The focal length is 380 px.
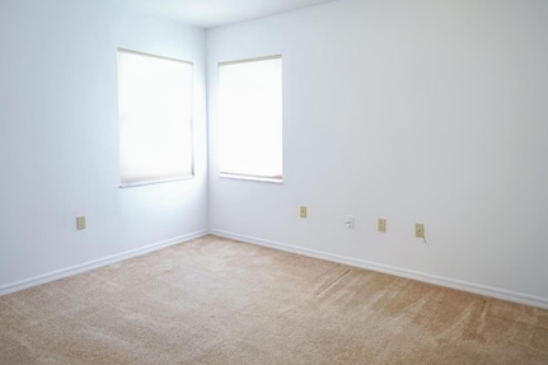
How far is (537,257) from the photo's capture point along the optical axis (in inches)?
105

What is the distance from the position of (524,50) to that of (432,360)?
6.99 feet

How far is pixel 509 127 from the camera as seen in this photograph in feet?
8.78

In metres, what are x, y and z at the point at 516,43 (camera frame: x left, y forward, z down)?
(-1.72, 2.58, -0.98)

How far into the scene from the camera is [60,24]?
10.5 feet

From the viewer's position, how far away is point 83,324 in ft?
8.62

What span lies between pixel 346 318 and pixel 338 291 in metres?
0.42

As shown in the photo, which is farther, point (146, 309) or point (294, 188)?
point (294, 188)

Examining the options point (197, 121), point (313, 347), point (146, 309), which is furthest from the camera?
point (197, 121)

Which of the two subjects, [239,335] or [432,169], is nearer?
[239,335]

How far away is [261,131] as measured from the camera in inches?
164

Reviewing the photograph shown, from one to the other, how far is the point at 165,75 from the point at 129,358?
2862 millimetres

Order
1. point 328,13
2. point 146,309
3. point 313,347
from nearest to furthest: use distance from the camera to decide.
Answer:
point 313,347 < point 146,309 < point 328,13

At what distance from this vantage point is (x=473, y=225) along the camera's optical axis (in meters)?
2.92

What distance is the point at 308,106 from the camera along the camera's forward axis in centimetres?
373

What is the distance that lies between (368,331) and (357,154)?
155 cm

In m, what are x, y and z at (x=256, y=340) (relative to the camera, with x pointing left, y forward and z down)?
(0.10, 2.40, 0.94)

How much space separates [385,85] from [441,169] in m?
0.84

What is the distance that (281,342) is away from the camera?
2.37m

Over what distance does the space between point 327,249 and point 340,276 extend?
448mm

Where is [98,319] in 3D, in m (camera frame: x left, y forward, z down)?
(1.16, 2.69, 0.90)

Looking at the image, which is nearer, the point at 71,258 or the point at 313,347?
the point at 313,347

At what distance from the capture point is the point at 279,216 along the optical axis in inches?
162
